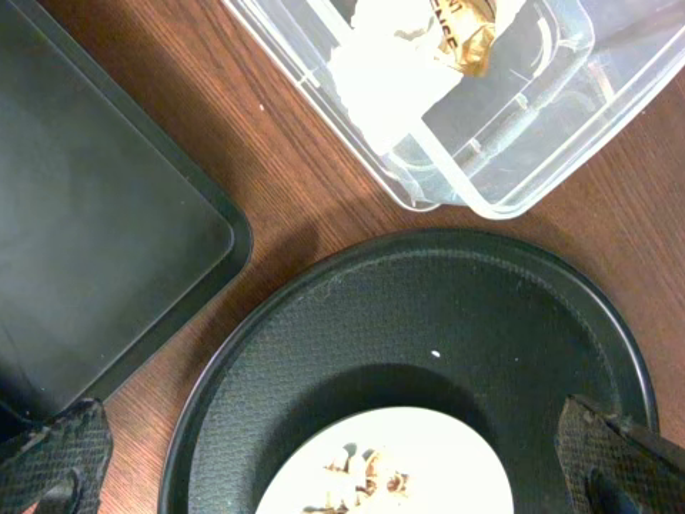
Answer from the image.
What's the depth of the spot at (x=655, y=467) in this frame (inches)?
2.7 in, roughly.
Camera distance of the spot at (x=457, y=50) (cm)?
27.5 cm from the camera.
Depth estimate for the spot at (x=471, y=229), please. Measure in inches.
Estimated at 12.2 in.
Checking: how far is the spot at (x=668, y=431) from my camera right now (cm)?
Maybe 38.6 cm.
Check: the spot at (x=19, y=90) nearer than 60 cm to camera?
yes
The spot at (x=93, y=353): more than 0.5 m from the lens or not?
no
